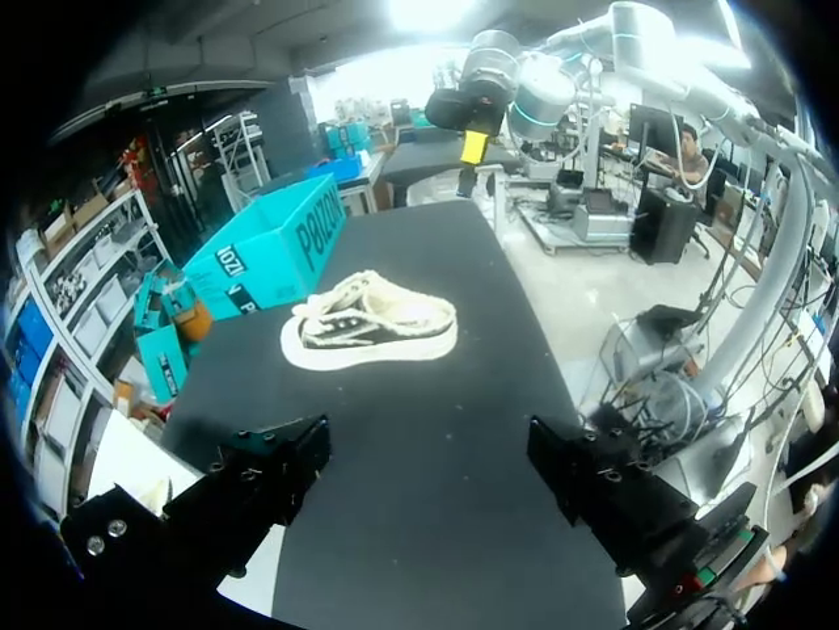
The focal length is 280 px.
Does the sneaker have a width below 3 inches? True or false?
False.

As the camera sees it, how much left or right, up or down, and forward or back does the teal box seen at (264, 261) need to travel to get to the sneaker seen at (369, 320)? Give it in inches.
9.2 inches to the right, 4.3 inches down, 5.0 inches back.

